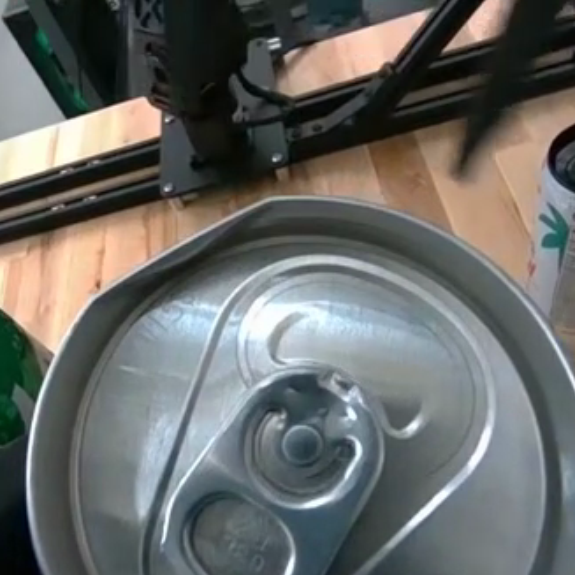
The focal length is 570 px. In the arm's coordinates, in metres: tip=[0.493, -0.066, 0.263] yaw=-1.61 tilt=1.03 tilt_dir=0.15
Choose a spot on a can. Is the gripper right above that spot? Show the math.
Can: at (315, 429)
Where the gripper would land: (299, 418)
Error right in the image ≈ 0.010 m
Error up in the image ≈ -0.021 m
Image right, in the arm's axes = (cos(yaw), sin(yaw)) = (cos(-1.61), sin(-1.61)) = (-0.039, -0.999)
Image up, in the arm's axes = (-sin(yaw), cos(yaw)) = (0.999, -0.039)
Move = error right × image right + error up × image up = 0.010 × (-0.039, -0.999) + (-0.021) × (0.999, -0.039) = (-0.021, -0.009) m
New position = tip + move = (0.493, -0.066) + (-0.021, -0.009) = (0.472, -0.075) m
Length of the move = √((-0.021)² + (-0.009)²) = 0.023 m
Lined up (within 0.02 m)? 0.023 ≥ 0.02, so no
